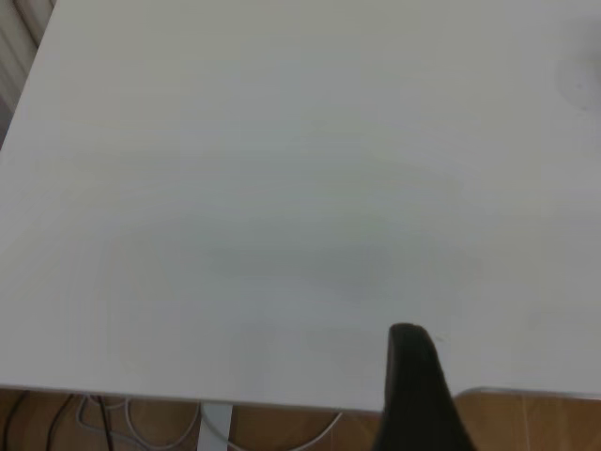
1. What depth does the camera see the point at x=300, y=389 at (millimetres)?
Roughly 453 millimetres
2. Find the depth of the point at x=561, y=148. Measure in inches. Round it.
Roughly 22 inches
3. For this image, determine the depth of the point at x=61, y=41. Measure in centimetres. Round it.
Roughly 61 centimetres
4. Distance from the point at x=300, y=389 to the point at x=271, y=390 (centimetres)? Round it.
Roughly 2 centimetres
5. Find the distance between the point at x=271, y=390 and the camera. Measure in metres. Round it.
Roughly 0.45 metres
